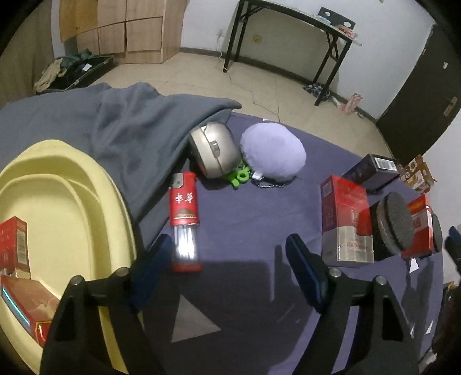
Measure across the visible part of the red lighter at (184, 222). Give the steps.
Real size ~ 2.5 cm
Endpoints: (170, 223), (199, 221)
Size in the image = sqrt((199 - 170)**2 + (223 - 221)**2) = 29 px
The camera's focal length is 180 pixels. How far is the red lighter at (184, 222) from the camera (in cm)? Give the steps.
Depth = focal length * real size / size in the image = 180 * 2.5 / 29 = 15.5 cm
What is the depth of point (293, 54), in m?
1.299
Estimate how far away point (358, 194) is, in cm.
16.0
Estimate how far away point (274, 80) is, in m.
1.402
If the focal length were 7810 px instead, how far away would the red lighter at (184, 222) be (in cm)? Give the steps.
Depth = focal length * real size / size in the image = 7810 * 2.5 / 29 = 673.3 cm
